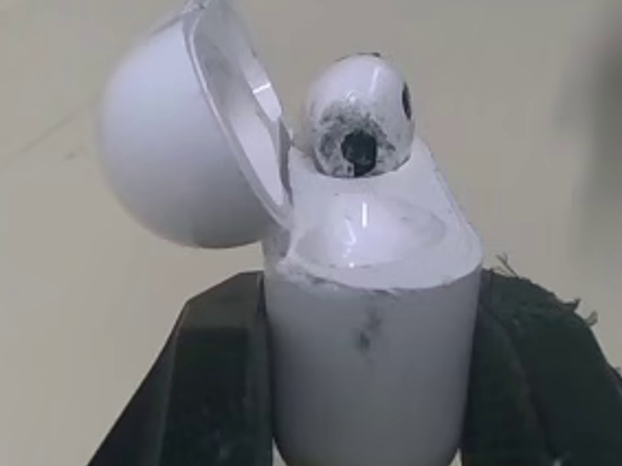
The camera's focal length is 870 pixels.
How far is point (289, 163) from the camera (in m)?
0.081
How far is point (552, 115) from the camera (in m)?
0.327
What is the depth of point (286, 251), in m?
0.076
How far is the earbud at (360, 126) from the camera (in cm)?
8.0
